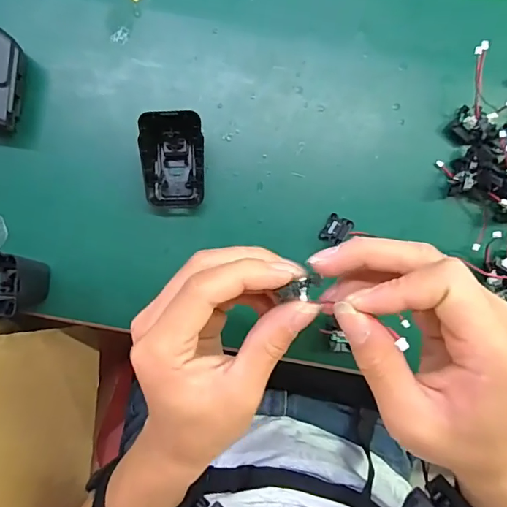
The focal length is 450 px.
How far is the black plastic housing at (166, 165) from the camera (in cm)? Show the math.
Edge pixels: (170, 111), (170, 209)
Real span ≈ 7.1 cm
Span in pixels = 209 - 111 = 98 px
Depth = focal length * real span / span in pixels = 450 * 7.1 / 98 = 32.6 cm
